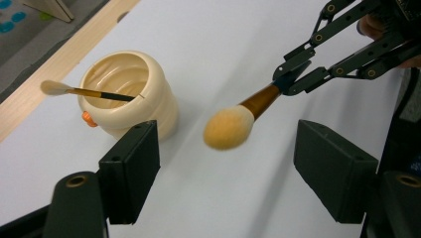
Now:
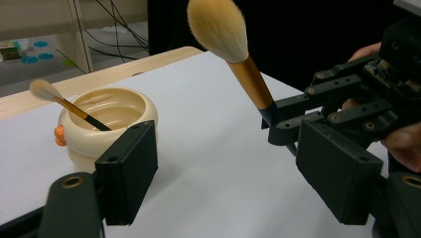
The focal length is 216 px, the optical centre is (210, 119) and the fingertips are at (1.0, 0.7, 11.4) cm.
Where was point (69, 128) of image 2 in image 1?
[92, 112]
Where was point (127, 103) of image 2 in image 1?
[129, 64]
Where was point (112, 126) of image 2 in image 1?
[126, 88]
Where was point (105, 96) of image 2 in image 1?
[106, 66]
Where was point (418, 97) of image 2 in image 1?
out of view
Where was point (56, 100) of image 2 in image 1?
[68, 92]
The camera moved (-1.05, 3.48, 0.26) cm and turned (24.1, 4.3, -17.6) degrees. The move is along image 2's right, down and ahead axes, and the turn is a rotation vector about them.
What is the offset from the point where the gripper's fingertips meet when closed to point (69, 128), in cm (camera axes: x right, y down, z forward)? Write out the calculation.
Match in image 1: (92, 112)
Lens distortion: small
With the camera's turn undone = (92, 112) rotated by (-24.1, -4.3, 17.6) degrees = (58, 164)
Disparity in y = 164 - 128 = 36 px
Pixels from centre = 164 - 119 = 45 px
Depth = (focal length · move down - pixels from centre · move ahead) / disparity = (216 · 3.48 - 45 · 0.26) / 36 = (751.68 - 11.7) / 36 = 739.98 / 36 = 20.6 cm
Right of the camera ≈ -13.6 cm
Down from the camera ≈ 0.9 cm
Offset = (right, down, depth) - fingertips = (-13.6, 0.9, 20.6) - (1.0, 0.7, 11.4) = (-14.6, 0.2, 9.2) cm
Is that point where the fingertips would close? no
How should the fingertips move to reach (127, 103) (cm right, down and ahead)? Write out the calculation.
Match in image 1: (129, 64)
Lens distortion: small
With the camera's turn undone = (129, 64) rotated by (-24.1, -4.3, 17.6) degrees = (120, 130)
Disparity in y = 130 - 103 = 27 px
Pixels from centre = 130 - 119 = 11 px
Depth = (focal length · move down - pixels from centre · move ahead) / disparity = (216 · 3.48 - 11 · 0.26) / 27 = (751.68 - 2.86) / 27 = 748.82 / 27 = 27.7 cm
Right of the camera = (x - centre x) · depth / focal length = (127 - 210) · 27.7 / 216 = -10.6 cm
Down from the camera = (y - centre y) · depth / focal length = (103 - 119) · 27.7 / 216 = -2.1 cm
Offset = (right, down, depth) - fingertips = (-10.6, -2.1, 27.7) - (1.0, 0.7, 11.4) = (-11.6, -2.8, 16.3) cm
Is that point where the fingertips would close? no
